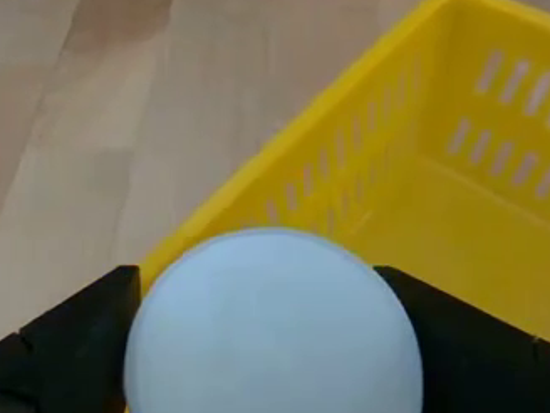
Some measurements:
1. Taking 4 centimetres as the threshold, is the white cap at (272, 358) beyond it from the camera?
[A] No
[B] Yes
B
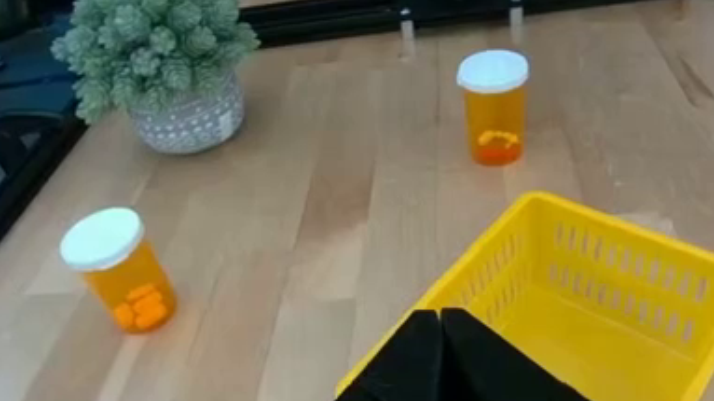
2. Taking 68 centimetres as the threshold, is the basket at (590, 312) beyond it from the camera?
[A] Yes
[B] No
B
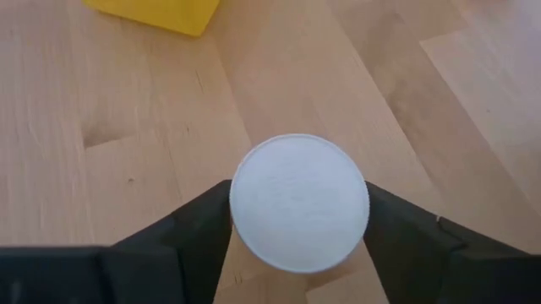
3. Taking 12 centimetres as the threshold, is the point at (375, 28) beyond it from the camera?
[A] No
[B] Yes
B
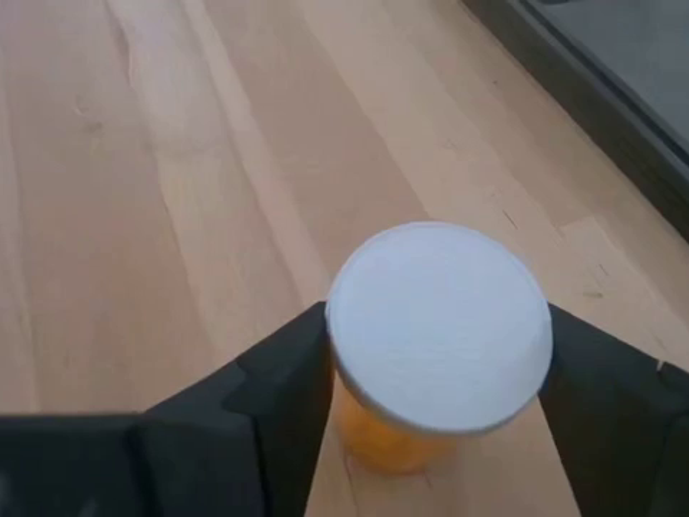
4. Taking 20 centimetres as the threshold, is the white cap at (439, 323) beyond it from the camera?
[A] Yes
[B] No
B
